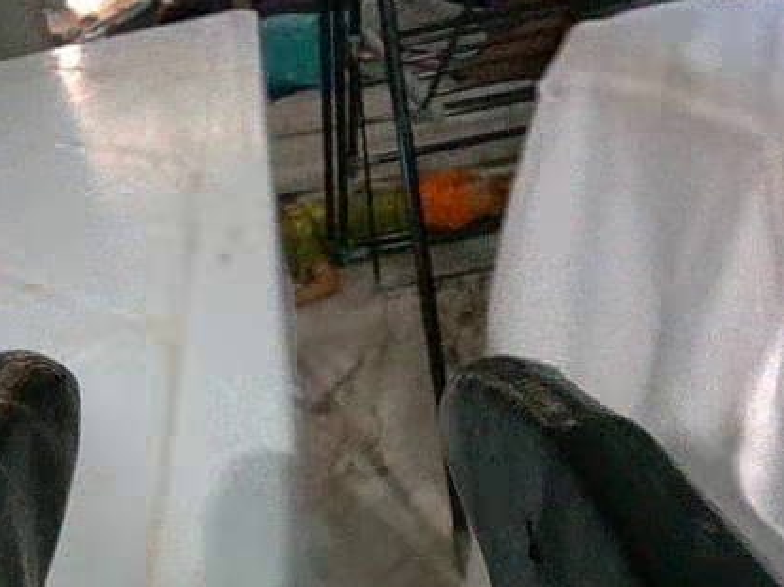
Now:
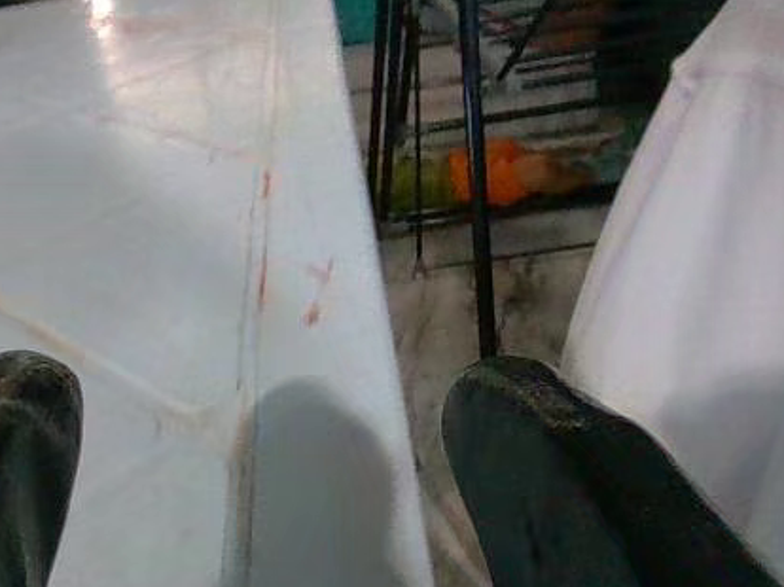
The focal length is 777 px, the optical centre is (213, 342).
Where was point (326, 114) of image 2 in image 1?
[239, 136]
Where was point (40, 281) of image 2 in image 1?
[11, 268]
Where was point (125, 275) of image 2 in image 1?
[77, 259]
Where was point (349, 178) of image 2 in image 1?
[250, 182]
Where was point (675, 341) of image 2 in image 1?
[564, 320]
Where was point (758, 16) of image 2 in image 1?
[595, 39]
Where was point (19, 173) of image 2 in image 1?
out of view
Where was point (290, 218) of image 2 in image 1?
[203, 212]
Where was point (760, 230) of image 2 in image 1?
[614, 218]
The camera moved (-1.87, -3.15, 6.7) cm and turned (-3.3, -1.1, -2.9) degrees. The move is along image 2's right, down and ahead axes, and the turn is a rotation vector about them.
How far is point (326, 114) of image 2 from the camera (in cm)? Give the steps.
Same point in image 1: (239, 136)
Lens distortion: small
Corrected for the turn = (239, 136) rotated by (3.3, 1.1, 2.9) degrees = (266, 89)
Shift in x = 266 - 326 = -60 px
Pixels from centre = 266 - 213 = 53 px
Depth = (focal length * move right - pixels from centre * move ahead) / shift = (777 * (-1.87) - 53 * 6.7) / (-60) = (-1452.99 - 355.1) / (-60) = -1808.09 / (-60) = 30.1 cm
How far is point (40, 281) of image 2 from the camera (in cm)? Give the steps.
Same point in image 1: (11, 268)
Lens distortion: small
Corrected for the turn = (11, 268) rotated by (3.3, 1.1, 2.9) degrees = (31, 213)
Shift in y = 213 - 281 = -68 px
Pixels from centre = 213 - 342 = -129 px
Depth = (focal length * move down - pixels from centre * move ahead) / shift = (777 * (-3.15) - (-129) * 6.7) / (-68) = (-2447.55 - (-864.3)) / (-68) = -1583.25 / (-68) = 23.3 cm
